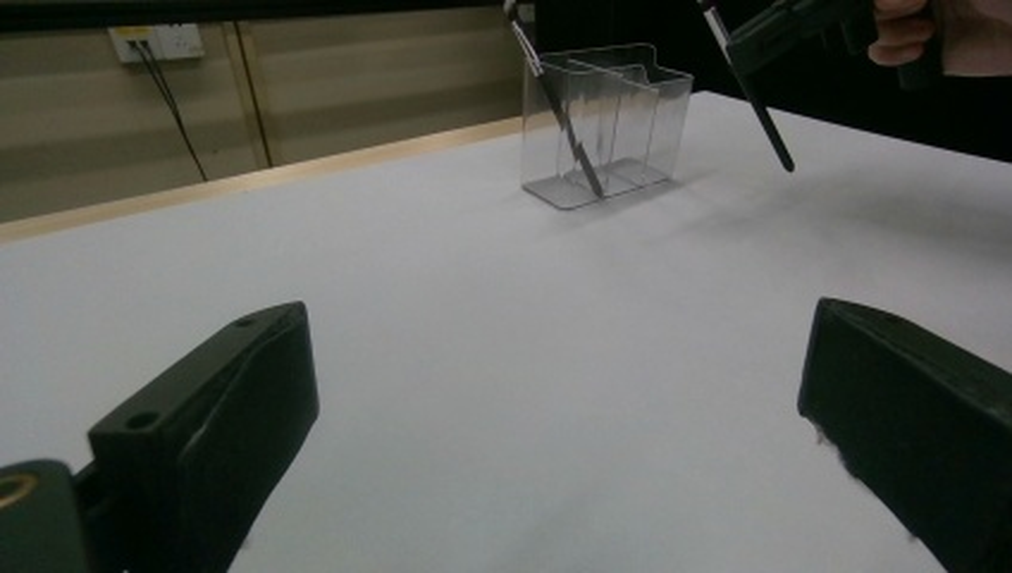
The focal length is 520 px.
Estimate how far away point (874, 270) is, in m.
0.334
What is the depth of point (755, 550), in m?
0.178
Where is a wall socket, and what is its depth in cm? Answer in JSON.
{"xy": [173, 41], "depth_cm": 117.7}
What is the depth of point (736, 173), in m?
0.468
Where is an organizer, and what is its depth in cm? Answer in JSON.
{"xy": [624, 96], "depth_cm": 36.7}
